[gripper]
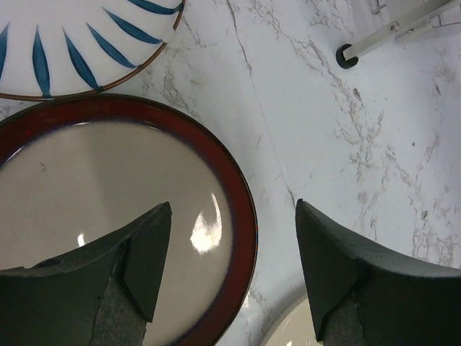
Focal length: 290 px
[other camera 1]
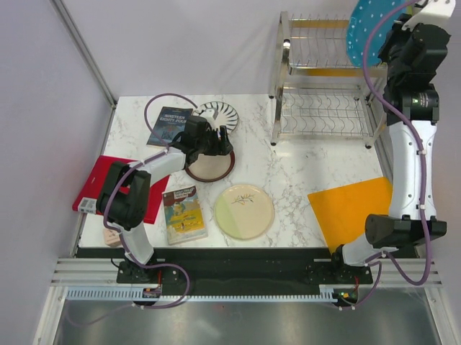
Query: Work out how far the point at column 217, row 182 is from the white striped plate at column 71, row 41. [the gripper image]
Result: 5.5 in
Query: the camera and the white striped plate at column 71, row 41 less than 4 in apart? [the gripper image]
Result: no
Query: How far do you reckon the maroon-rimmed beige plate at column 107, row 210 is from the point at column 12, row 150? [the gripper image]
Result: 2.6 in
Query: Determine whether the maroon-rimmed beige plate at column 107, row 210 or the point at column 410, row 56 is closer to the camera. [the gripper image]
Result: the maroon-rimmed beige plate at column 107, row 210
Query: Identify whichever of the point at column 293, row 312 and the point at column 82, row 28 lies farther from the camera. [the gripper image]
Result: the point at column 293, row 312
